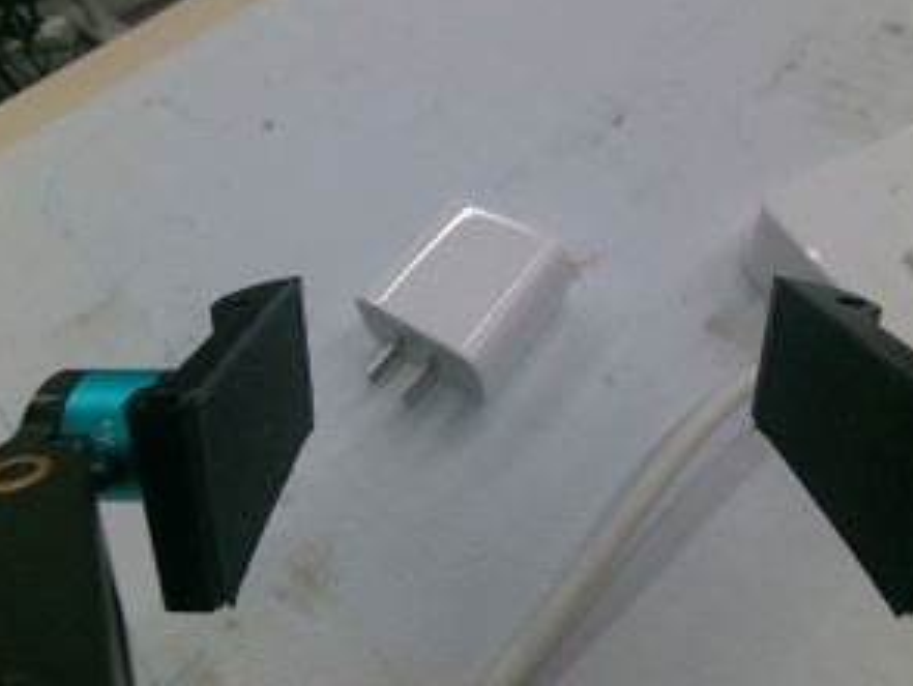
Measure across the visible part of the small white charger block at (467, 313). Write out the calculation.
Actual size ≈ 4.6 cm
Edge pixels: (399, 261), (520, 354)
Size in the image = √((520 - 399)² + (354 - 261)²) = 153 px
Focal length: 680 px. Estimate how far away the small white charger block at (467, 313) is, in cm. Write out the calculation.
Distance = focal length · actual size / size in the image = 680 · 4.6 / 153 = 20.4 cm
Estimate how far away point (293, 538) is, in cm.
19.2
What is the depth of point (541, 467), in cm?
19.3
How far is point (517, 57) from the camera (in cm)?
29.8
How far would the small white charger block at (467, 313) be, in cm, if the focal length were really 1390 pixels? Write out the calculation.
Distance = focal length · actual size / size in the image = 1390 · 4.6 / 153 = 41.8 cm
